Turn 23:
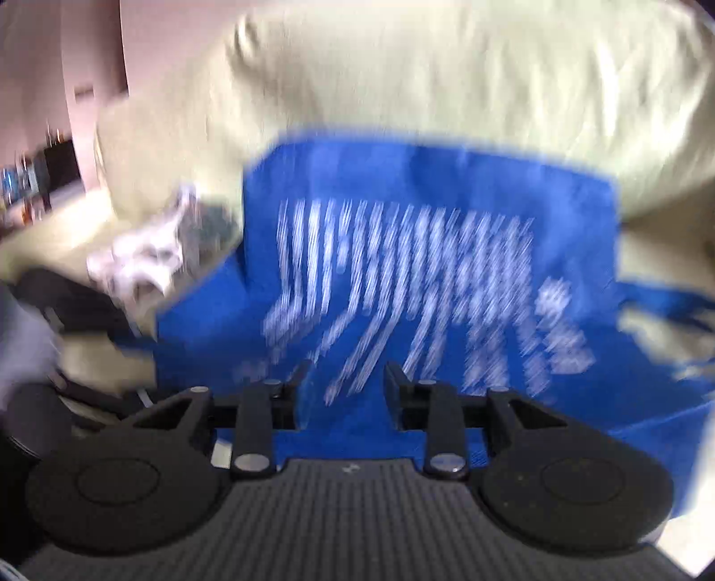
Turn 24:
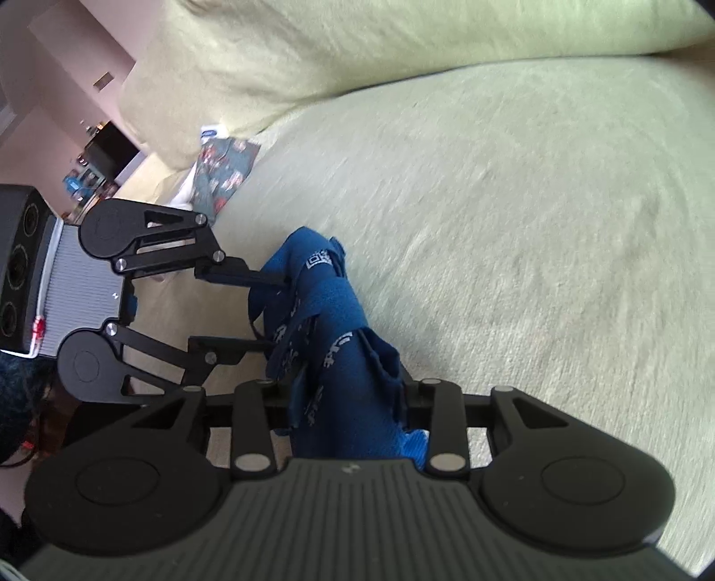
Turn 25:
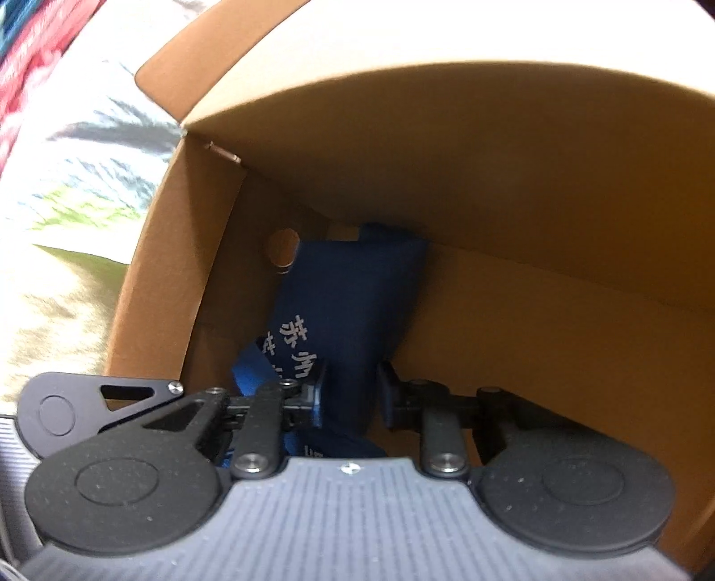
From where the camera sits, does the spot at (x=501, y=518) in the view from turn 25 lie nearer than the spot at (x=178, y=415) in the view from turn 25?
yes
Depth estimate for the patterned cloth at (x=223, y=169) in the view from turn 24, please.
approx. 54.7 centimetres
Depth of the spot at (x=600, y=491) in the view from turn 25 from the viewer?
approx. 3.8 centimetres
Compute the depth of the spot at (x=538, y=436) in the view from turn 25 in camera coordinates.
approx. 5.8 centimetres
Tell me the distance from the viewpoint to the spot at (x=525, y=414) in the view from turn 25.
approx. 7.2 centimetres
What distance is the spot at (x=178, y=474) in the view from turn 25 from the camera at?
approx. 4.8 centimetres
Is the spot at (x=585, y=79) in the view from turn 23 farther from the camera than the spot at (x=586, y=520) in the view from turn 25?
yes
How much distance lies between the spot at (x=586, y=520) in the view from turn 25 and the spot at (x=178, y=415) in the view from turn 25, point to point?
approx. 9.3 centimetres
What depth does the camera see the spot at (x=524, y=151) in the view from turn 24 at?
approx. 21.7 centimetres
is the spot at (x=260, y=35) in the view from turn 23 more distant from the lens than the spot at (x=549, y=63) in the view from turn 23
yes
